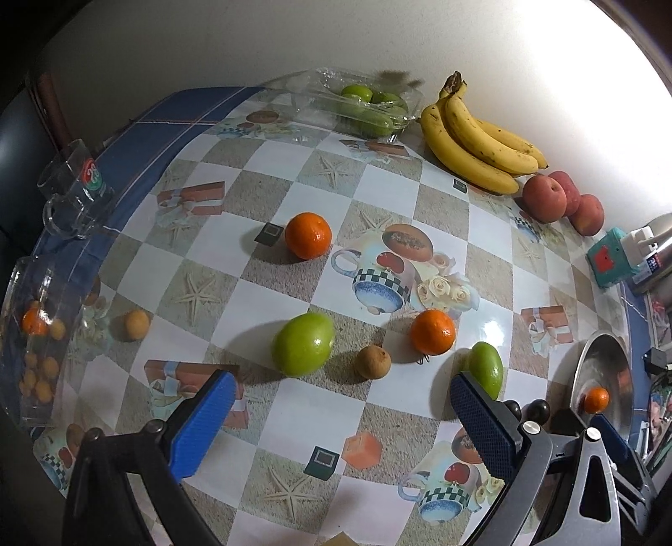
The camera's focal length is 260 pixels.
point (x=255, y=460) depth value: 6.1 in
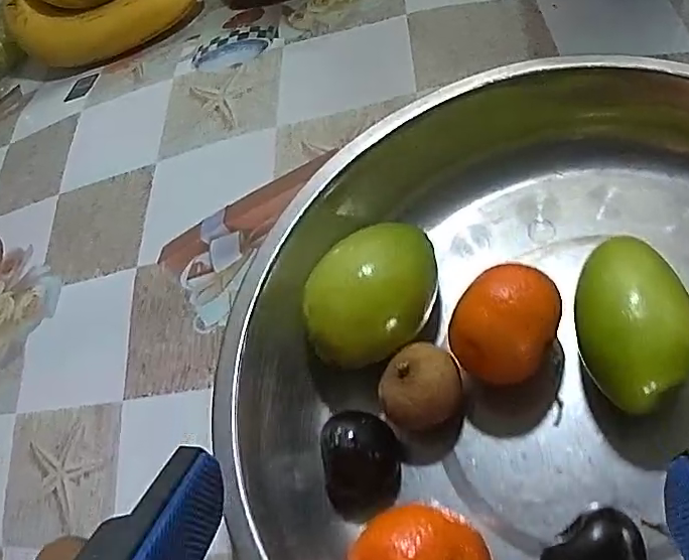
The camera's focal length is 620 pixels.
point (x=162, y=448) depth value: 8.7 in
